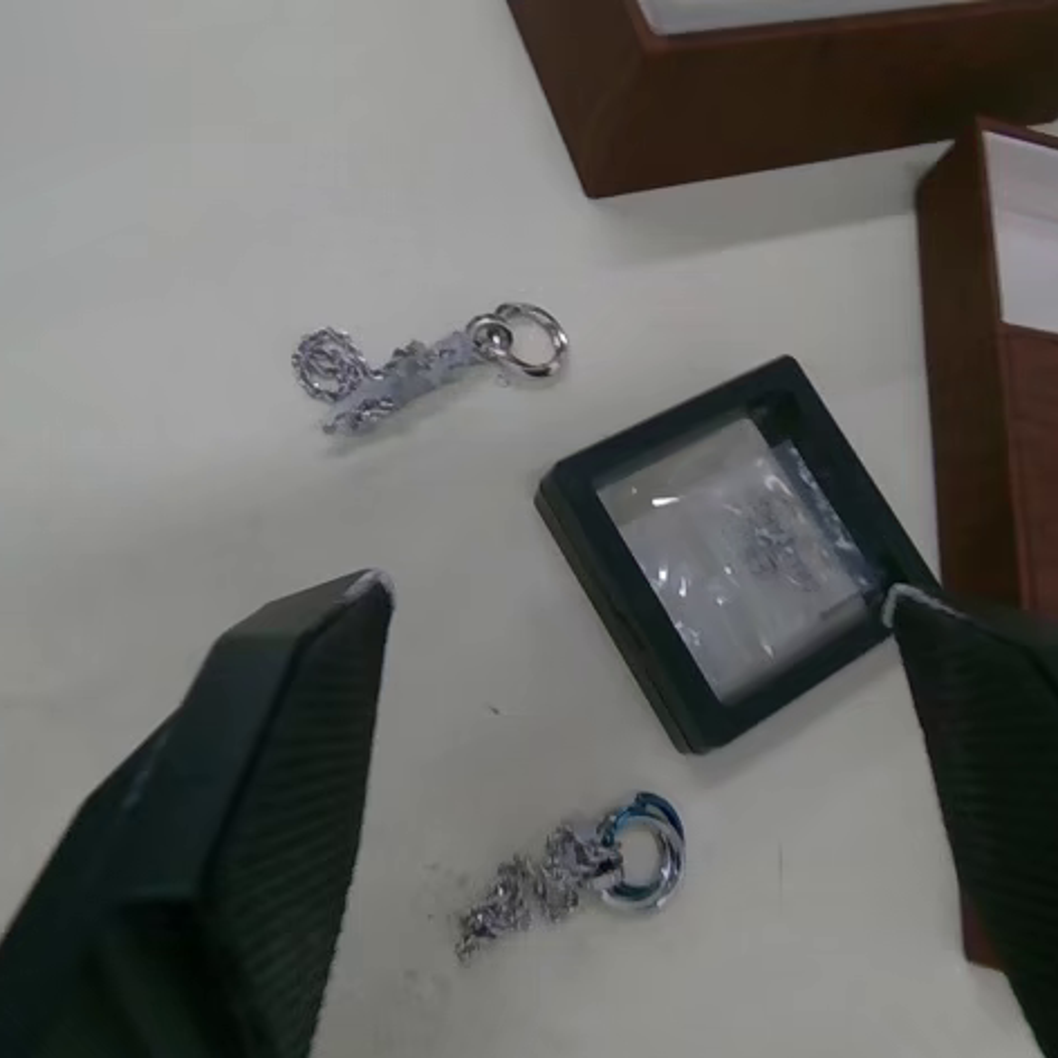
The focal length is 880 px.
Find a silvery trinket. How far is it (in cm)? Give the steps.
Position in the image: (332, 368)
Opposite edges: (304, 386), (568, 350)
Size in pixels = sqrt((568 - 304)^2 + (386 - 350)^2) = 266 px
True size ≈ 6.1 cm
Distance from the camera = focal length * true size / size in pixels = 880 * 6.1 / 266 = 20.2 cm
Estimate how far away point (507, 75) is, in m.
0.232
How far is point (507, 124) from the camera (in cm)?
22.7
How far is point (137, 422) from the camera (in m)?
0.182
